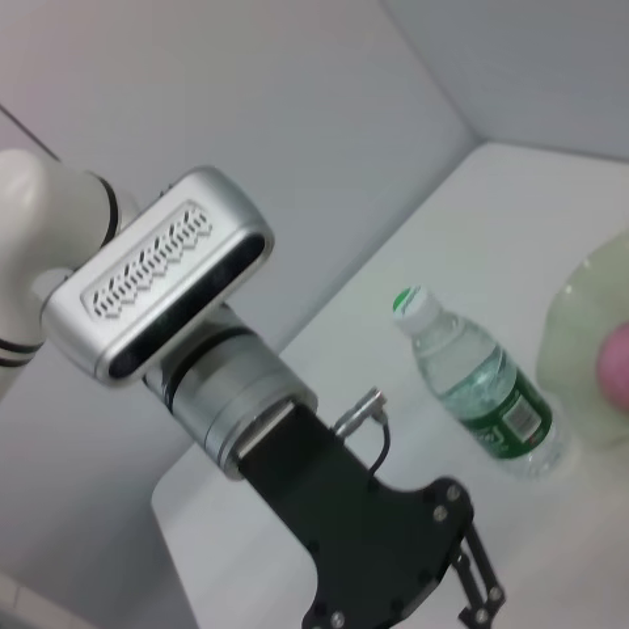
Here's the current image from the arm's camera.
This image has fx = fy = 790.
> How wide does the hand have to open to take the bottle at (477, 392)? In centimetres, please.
5.9
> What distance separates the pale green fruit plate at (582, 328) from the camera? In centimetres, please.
61.1
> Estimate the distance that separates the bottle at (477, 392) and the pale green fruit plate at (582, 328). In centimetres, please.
11.8
